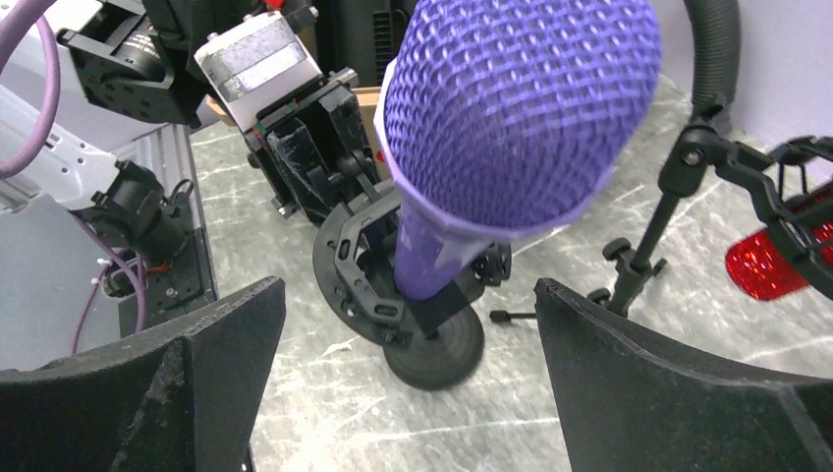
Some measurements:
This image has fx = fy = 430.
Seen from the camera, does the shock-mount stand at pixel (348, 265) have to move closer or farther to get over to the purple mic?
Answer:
closer
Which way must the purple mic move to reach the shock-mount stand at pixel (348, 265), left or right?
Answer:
left
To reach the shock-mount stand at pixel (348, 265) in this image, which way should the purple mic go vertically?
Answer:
down
